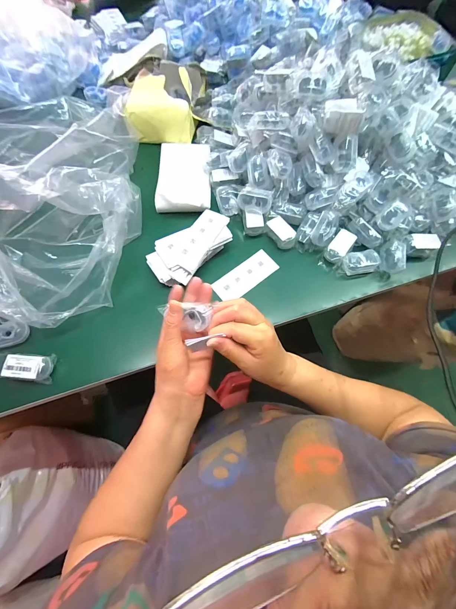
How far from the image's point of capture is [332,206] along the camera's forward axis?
48.6 cm

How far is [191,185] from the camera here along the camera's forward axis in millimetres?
575

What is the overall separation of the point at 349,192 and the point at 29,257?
1.998ft

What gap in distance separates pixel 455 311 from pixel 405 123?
60.2cm

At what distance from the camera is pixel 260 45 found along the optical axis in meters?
0.703

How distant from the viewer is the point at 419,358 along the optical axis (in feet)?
3.149

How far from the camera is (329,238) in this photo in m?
0.510

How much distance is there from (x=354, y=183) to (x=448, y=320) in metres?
0.595

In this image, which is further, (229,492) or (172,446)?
(172,446)

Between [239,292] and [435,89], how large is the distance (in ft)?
1.916

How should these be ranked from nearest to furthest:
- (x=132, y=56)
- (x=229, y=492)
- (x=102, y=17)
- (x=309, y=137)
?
(x=229, y=492) < (x=309, y=137) < (x=132, y=56) < (x=102, y=17)

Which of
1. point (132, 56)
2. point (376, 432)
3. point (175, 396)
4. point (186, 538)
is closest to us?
point (186, 538)

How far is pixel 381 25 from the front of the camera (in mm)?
848

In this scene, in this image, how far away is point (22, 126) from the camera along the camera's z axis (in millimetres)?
621

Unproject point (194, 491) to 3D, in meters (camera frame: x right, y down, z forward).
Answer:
(-0.035, 0.194, 0.280)

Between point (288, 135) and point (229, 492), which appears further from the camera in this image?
point (288, 135)

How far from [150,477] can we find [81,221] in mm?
480

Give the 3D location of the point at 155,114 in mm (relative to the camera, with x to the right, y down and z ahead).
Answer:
(-155, -405, 574)

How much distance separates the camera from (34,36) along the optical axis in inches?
28.11

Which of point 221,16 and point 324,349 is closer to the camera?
point 221,16

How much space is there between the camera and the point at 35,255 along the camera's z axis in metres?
0.519

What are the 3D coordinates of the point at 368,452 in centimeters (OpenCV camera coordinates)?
(13.9, 14.6, 26.5)

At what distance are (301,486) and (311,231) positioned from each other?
408mm
